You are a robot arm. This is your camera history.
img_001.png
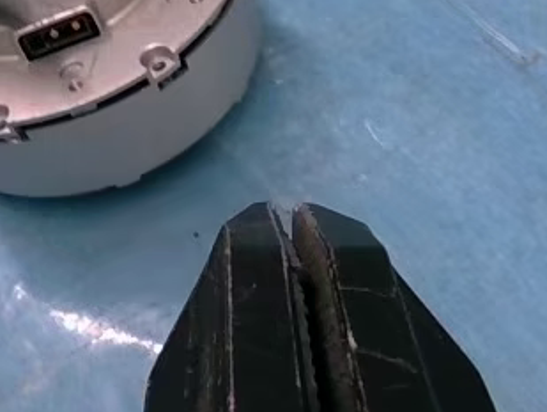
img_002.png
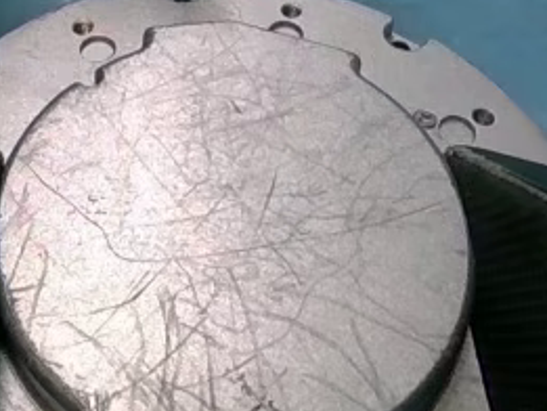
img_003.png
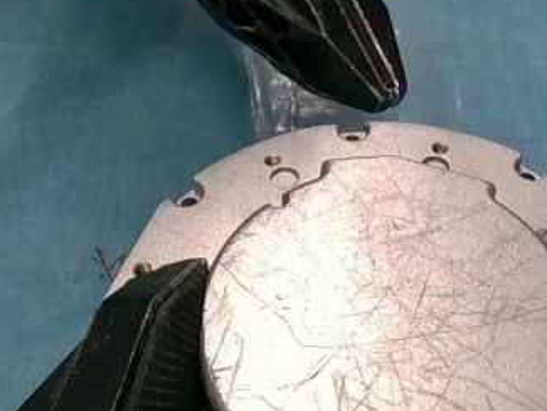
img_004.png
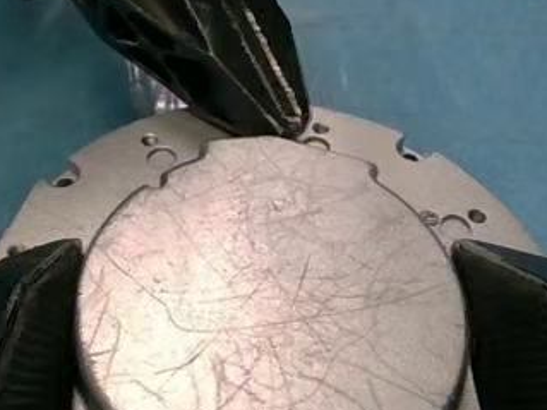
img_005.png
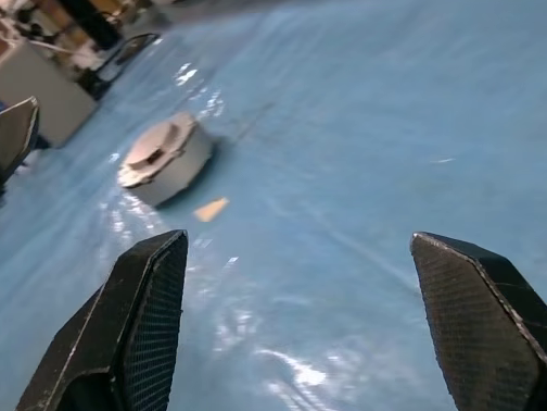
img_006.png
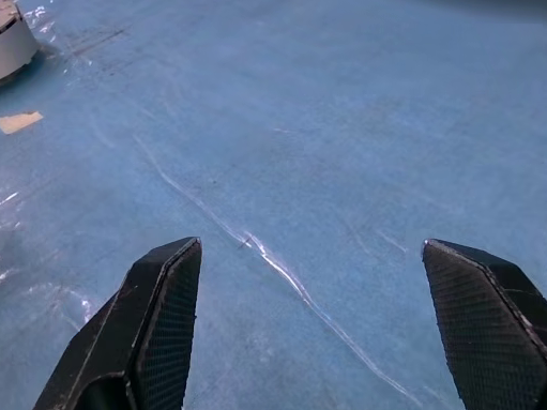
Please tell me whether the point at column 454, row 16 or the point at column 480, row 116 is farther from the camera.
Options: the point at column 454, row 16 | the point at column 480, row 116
the point at column 454, row 16

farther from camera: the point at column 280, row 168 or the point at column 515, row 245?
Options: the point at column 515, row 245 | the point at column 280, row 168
the point at column 280, row 168

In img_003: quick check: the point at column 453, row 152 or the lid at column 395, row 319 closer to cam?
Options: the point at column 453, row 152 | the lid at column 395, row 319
the lid at column 395, row 319

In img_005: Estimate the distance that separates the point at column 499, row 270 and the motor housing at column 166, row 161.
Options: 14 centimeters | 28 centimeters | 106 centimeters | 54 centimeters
28 centimeters

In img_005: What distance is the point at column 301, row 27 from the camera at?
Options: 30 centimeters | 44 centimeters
44 centimeters

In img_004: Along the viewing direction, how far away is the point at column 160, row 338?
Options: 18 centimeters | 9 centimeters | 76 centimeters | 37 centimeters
9 centimeters

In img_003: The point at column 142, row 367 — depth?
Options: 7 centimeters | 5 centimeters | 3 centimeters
7 centimeters

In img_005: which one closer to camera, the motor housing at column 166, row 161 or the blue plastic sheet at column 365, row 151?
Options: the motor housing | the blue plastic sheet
the blue plastic sheet

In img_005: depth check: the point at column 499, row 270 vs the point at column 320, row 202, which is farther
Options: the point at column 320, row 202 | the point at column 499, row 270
the point at column 320, row 202

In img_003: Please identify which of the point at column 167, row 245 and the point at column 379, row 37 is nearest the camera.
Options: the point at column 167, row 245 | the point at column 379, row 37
the point at column 167, row 245

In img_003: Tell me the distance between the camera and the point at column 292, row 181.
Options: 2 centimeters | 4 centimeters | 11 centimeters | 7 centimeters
11 centimeters

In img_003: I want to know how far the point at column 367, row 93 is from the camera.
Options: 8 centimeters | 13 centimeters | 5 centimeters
13 centimeters

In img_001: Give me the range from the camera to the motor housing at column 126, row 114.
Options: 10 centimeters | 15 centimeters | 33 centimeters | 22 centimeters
15 centimeters

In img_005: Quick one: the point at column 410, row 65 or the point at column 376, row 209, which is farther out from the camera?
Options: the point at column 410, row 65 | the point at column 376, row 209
the point at column 410, row 65

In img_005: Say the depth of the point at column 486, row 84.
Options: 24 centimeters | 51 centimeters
24 centimeters

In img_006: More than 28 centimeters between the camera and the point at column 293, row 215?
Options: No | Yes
No

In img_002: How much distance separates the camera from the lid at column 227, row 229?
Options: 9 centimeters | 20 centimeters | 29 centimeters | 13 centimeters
9 centimeters

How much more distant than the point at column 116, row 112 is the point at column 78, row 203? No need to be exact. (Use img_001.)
3 centimeters

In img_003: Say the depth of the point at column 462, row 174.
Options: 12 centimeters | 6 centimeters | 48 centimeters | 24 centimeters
12 centimeters

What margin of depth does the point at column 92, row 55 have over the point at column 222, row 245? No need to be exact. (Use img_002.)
2 centimeters

